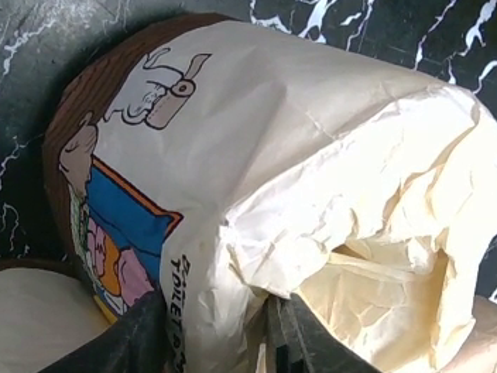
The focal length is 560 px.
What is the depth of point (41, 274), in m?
0.199
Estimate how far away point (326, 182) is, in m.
0.122
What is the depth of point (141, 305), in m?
0.127
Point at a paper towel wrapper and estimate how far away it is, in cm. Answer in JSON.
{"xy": [220, 153], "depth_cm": 13.3}
